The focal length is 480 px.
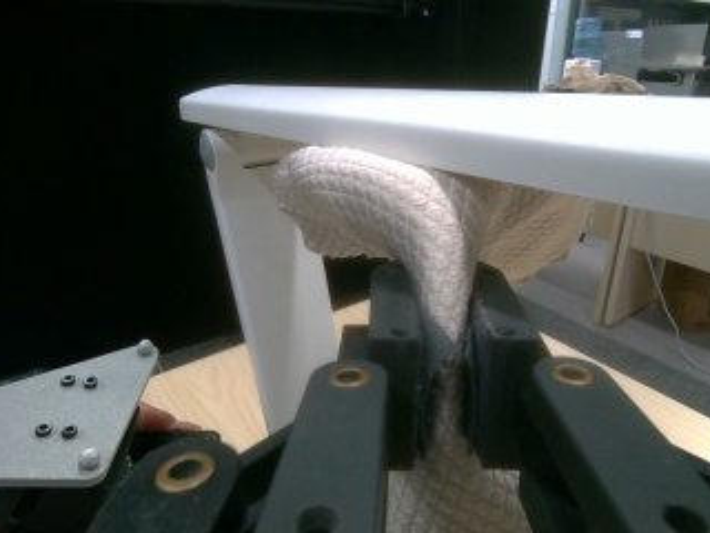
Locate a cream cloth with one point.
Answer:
[409, 223]

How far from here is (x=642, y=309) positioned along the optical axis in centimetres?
185.1

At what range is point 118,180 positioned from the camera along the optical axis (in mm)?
808

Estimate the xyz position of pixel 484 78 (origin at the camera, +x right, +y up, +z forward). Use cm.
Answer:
(37.2, 53.7, 135.5)

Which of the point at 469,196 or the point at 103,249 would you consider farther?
the point at 103,249

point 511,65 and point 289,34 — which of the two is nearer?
point 289,34

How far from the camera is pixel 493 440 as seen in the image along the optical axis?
0.076 m

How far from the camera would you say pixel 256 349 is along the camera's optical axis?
0.177 meters

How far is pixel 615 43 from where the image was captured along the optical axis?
408.9cm

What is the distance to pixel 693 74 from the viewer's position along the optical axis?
13.416ft

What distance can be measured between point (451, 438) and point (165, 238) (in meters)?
0.871

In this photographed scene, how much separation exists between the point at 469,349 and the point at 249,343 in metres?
0.111

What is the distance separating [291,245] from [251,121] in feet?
0.178

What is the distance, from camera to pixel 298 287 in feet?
0.581

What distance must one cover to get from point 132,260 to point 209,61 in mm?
391

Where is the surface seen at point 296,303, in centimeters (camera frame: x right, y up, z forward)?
(-2.1, -1.3, 17.8)

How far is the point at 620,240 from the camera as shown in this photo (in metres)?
1.632

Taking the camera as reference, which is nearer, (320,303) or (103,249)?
(320,303)
